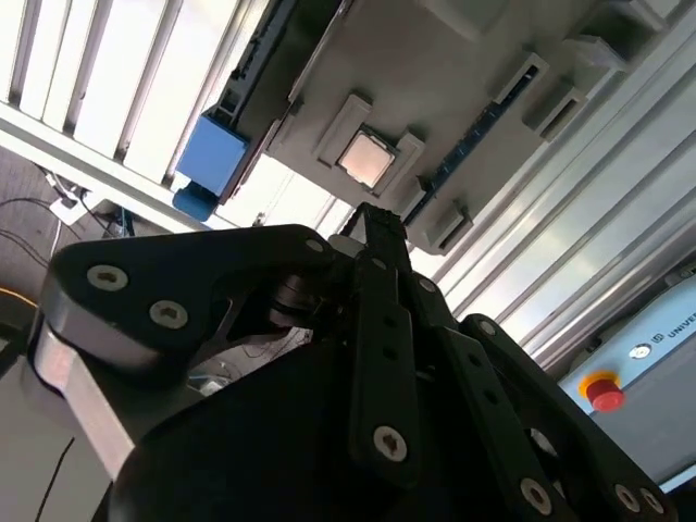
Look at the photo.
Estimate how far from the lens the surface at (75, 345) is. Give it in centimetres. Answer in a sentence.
The camera is separated from the surface at (75, 345) by 7.1 cm.

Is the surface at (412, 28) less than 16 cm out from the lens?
No

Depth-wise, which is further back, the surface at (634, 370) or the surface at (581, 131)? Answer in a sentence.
Of the surface at (634, 370) and the surface at (581, 131), the more distant from the viewpoint is the surface at (634, 370).

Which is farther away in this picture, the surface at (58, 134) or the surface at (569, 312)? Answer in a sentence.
Of the surface at (58, 134) and the surface at (569, 312), the one with the larger depth is the surface at (569, 312).

